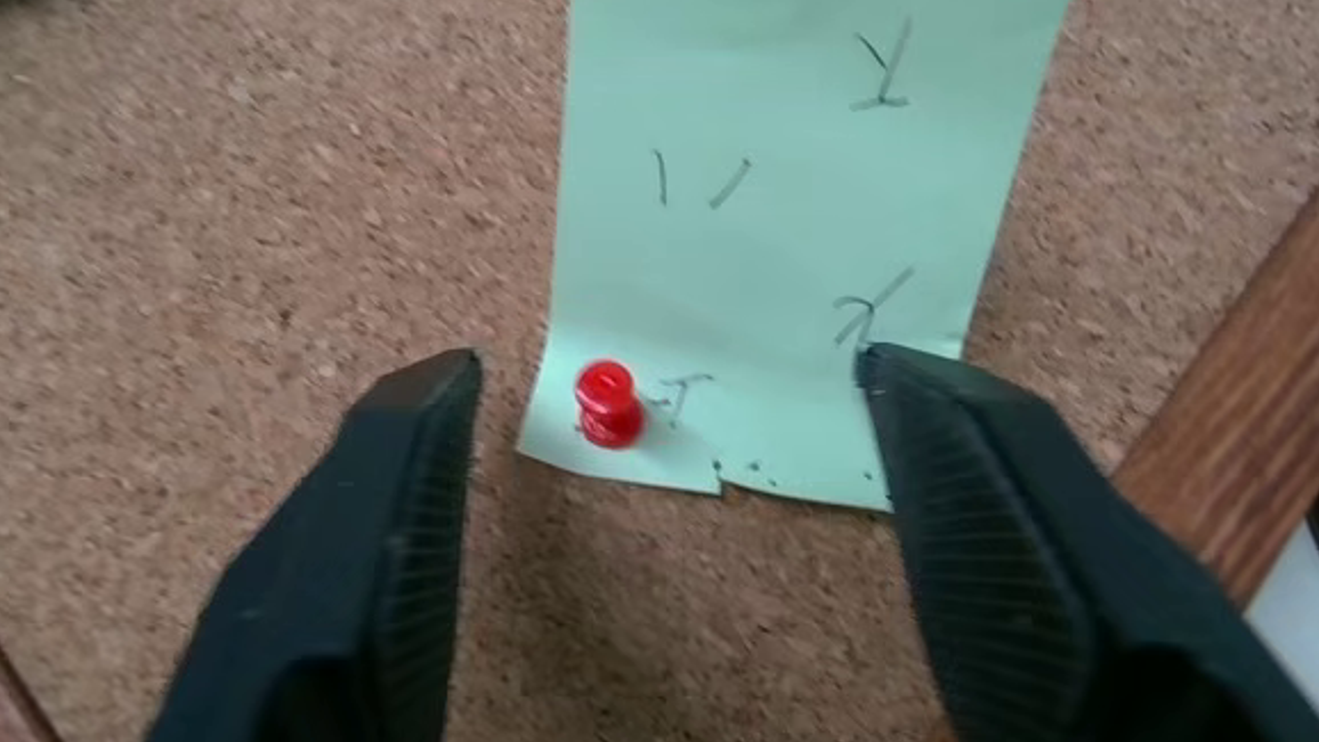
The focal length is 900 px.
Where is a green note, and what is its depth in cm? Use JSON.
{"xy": [808, 53], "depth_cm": 9.7}
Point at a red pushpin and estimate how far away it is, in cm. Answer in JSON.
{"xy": [610, 414], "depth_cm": 10.5}
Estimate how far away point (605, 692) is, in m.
0.099
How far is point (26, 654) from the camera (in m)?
0.104
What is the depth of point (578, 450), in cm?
11.2
